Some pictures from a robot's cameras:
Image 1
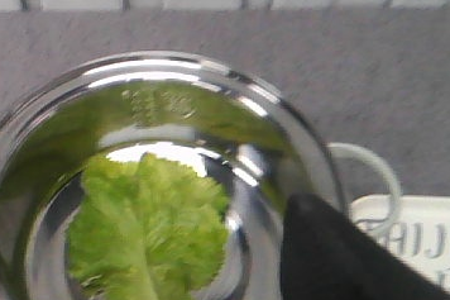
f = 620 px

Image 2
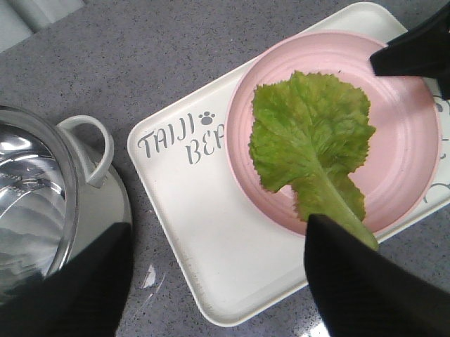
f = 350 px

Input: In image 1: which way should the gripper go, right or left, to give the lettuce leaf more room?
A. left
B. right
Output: A.
